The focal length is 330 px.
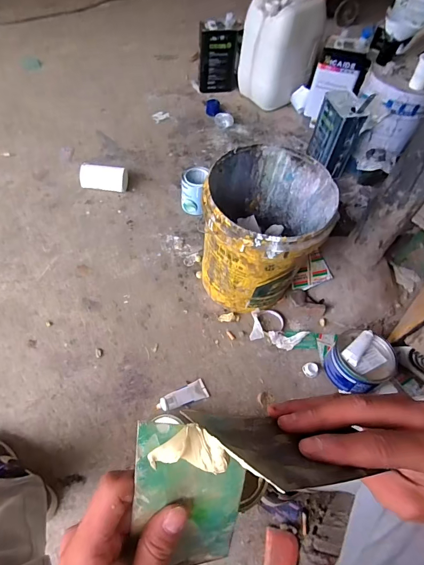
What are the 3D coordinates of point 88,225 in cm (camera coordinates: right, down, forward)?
(-43.3, -19.6, 116.1)

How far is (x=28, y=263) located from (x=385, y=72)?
4.429 ft

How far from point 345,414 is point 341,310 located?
86.3 centimetres

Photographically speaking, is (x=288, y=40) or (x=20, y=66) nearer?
(x=288, y=40)

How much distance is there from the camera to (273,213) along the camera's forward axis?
1.019 meters

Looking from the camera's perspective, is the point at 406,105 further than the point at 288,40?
No

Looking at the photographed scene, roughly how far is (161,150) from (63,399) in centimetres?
105.0

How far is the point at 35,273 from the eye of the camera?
1038 millimetres

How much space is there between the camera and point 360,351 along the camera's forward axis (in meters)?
0.865

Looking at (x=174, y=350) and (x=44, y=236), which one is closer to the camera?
(x=174, y=350)

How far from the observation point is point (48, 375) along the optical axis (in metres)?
0.861

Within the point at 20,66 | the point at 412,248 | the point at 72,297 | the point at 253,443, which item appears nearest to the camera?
the point at 253,443

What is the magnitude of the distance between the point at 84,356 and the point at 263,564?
648 millimetres

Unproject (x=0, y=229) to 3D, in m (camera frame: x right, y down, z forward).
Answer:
(-0.727, -0.182, 1.126)

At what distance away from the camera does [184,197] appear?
1.208 m

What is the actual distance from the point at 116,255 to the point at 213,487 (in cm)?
97.3

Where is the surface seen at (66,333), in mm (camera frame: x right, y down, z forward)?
(-417, 148, 930)

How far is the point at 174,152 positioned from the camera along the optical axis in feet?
4.670

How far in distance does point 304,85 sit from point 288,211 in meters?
0.896

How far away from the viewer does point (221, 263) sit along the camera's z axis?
2.780ft

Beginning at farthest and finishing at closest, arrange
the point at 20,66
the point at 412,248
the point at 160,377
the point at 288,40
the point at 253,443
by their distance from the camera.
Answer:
the point at 20,66, the point at 288,40, the point at 412,248, the point at 160,377, the point at 253,443

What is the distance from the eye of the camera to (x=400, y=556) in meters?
0.374

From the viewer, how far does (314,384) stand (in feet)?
2.959
